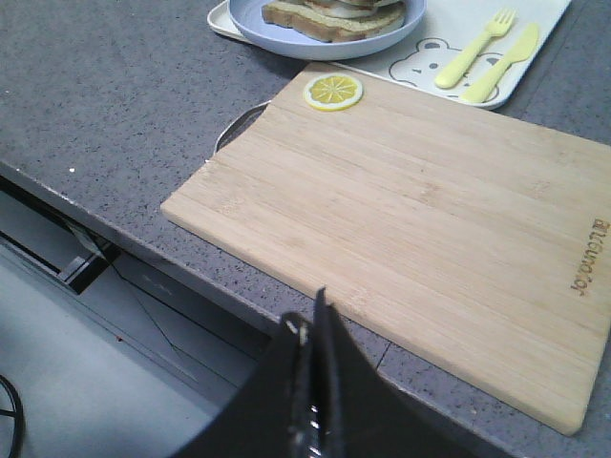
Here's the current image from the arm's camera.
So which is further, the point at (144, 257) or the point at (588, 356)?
The point at (144, 257) is further.

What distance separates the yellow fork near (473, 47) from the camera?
About 0.505 metres from the camera.

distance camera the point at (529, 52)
The depth is 0.497 metres.

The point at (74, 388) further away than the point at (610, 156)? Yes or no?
Yes.

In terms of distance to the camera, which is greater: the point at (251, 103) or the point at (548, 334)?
Looks like the point at (251, 103).

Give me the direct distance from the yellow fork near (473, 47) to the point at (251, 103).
The distance is about 0.243 metres.

